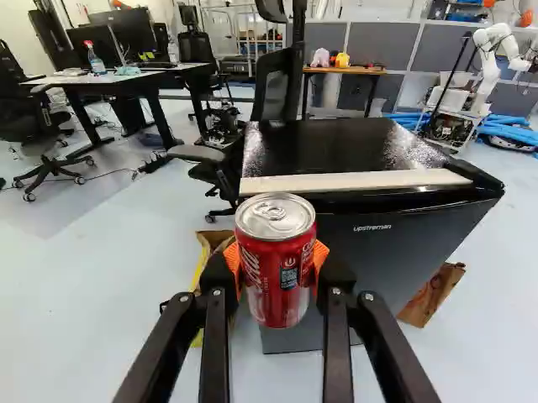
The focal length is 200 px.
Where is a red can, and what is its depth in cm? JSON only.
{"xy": [275, 294], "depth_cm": 15.0}
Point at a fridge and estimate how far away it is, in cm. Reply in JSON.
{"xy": [371, 264], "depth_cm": 46.0}
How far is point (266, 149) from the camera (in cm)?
49.5
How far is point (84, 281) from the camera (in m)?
1.114
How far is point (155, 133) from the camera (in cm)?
294.2
